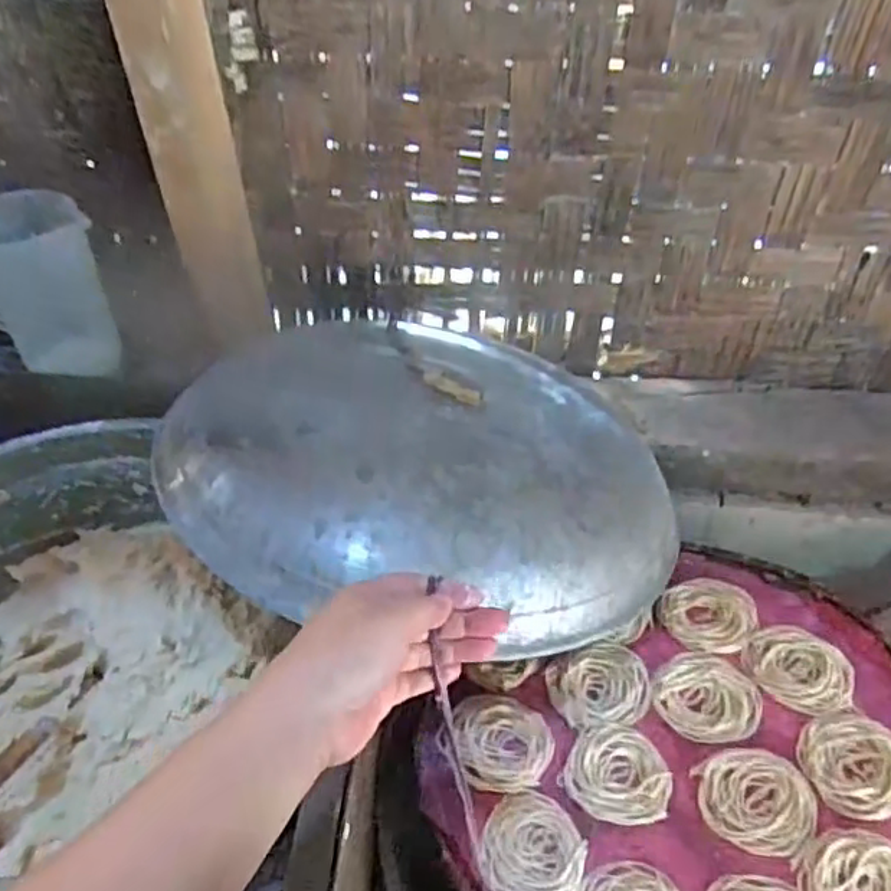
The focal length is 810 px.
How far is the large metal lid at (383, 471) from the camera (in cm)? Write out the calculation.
Edges: (151, 448), (680, 540)
Physical size ≈ 43.8 cm
Size in pixels = √((680 − 151)² + (540 − 448)²) = 537 px
Depth = focal length × physical size ÷ size in pixels = 810 × 43.8 ÷ 537 = 66.1 cm
